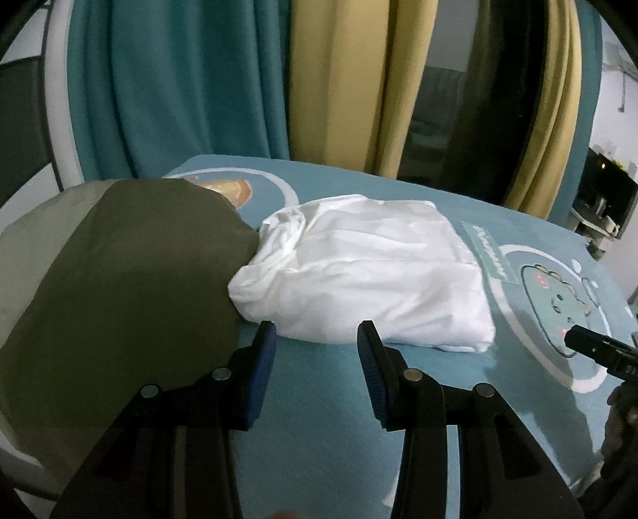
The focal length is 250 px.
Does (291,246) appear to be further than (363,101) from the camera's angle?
No

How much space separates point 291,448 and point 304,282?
0.132 meters

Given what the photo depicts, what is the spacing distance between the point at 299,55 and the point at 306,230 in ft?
1.468

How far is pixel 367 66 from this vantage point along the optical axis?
1.336 ft

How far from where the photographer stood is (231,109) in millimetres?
455

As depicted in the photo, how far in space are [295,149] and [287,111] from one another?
0.094 m

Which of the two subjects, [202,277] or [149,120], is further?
[149,120]

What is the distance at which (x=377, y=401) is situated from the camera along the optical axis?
2.98 inches

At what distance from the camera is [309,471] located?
0.439ft

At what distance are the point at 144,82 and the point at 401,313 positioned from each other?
24.95 inches

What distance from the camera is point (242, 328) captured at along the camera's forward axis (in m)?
0.209

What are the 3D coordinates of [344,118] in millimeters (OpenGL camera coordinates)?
(56, 308, -485)

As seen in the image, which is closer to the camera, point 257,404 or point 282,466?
point 257,404

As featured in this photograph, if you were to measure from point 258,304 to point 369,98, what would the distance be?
1.602 ft

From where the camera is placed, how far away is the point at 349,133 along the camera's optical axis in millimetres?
507

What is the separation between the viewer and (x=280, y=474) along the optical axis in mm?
130

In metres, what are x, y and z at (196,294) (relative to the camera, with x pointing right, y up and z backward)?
(-0.099, -0.028, -0.184)

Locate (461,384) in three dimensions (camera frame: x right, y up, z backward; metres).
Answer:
(0.136, -0.118, -0.189)

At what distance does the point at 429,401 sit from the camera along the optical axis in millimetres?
60

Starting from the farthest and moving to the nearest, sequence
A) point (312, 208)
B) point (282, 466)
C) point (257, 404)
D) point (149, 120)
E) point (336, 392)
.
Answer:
point (149, 120)
point (312, 208)
point (336, 392)
point (282, 466)
point (257, 404)

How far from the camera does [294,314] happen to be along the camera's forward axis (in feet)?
0.616

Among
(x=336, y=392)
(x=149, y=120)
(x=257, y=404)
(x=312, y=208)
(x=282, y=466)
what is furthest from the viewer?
(x=149, y=120)

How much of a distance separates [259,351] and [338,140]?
53.1cm
